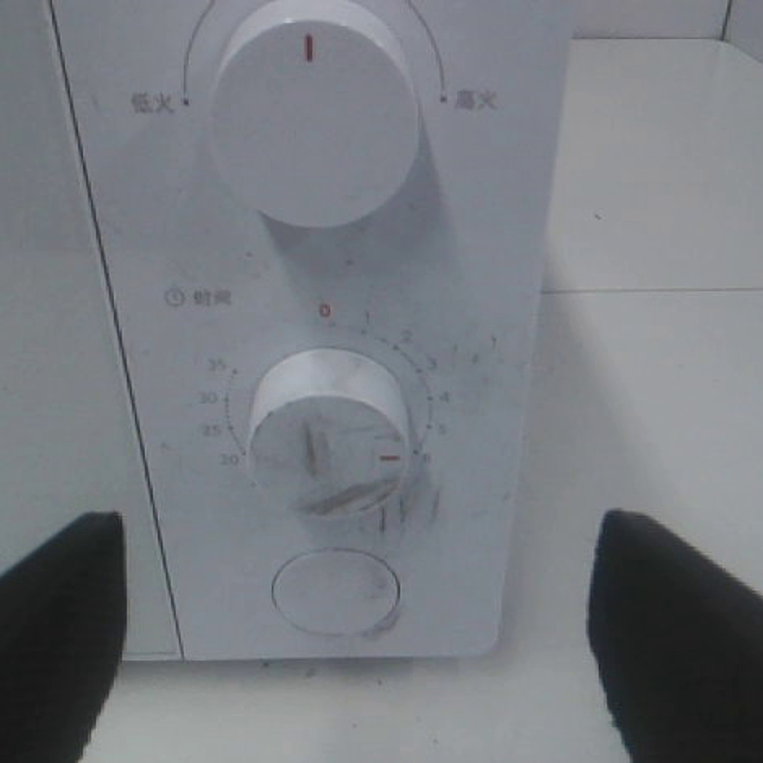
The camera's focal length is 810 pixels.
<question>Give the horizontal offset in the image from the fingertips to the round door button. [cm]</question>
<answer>0.7 cm to the left</answer>
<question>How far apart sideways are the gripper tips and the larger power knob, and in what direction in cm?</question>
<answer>0.7 cm to the left</answer>
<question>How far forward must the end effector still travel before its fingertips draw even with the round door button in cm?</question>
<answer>Roughly 8.8 cm</answer>
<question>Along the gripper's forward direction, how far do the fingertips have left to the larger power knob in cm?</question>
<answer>Roughly 4.3 cm</answer>
